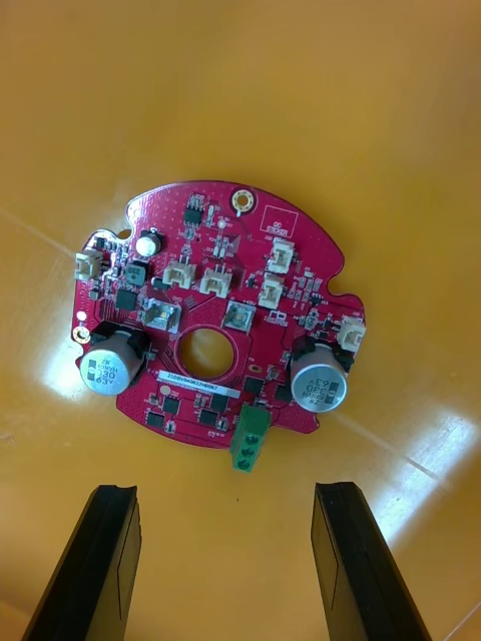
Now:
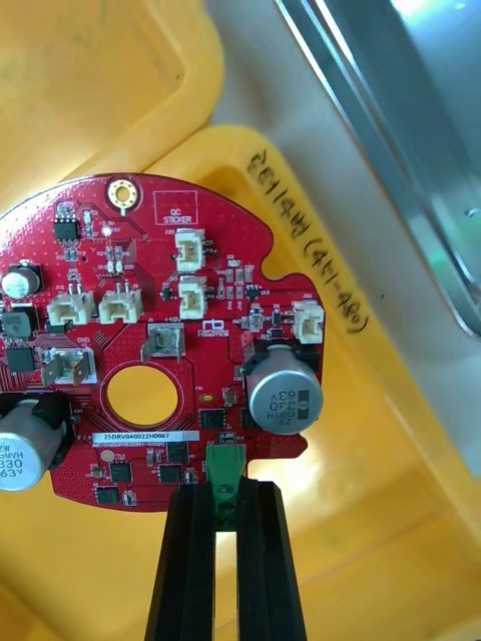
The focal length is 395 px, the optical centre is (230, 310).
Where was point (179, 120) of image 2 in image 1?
out of view
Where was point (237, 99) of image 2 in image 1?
out of view
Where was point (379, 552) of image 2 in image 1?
out of view
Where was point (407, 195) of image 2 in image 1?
out of view
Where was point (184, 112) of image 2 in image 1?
out of view
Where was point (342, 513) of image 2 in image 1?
out of view
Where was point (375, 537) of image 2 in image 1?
out of view
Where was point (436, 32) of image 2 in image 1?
out of view
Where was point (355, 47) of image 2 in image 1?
out of view
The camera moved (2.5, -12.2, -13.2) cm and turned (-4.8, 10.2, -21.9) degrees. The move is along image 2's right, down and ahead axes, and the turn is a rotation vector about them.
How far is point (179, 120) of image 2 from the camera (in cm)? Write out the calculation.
Match in image 1: out of view, so can't triangulate
Depth by eye ≈ 14.6 cm
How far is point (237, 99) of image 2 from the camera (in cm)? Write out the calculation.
Match in image 1: out of view, so can't triangulate
Depth by eye ≈ 20.6 cm
